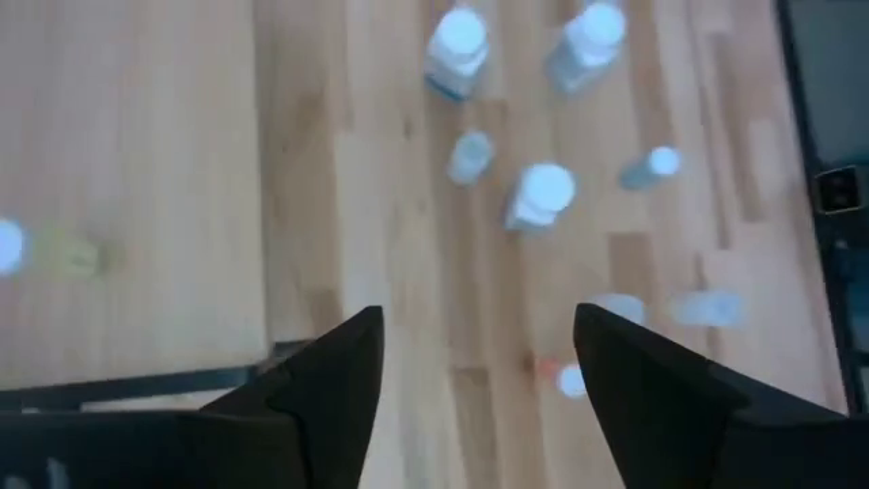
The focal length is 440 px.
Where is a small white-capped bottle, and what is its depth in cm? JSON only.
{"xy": [584, 55], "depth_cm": 39.4}
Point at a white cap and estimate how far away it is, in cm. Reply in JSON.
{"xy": [14, 238], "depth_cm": 19.4}
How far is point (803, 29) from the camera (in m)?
0.487
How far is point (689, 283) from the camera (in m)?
0.444
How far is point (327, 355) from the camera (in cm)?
7.7
